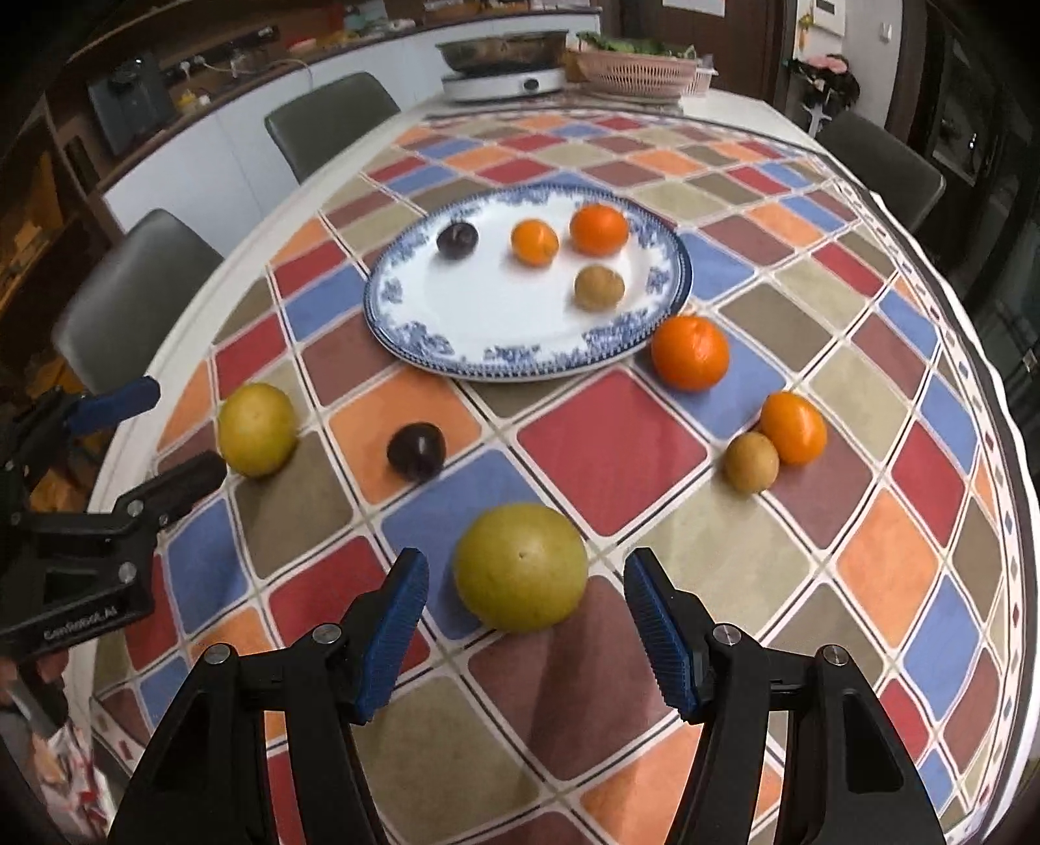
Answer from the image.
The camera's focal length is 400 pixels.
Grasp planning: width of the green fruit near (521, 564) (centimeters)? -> 4.5 centimeters
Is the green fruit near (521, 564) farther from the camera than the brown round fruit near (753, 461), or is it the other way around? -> the brown round fruit
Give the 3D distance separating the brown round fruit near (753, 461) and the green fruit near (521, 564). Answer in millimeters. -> 106 millimeters
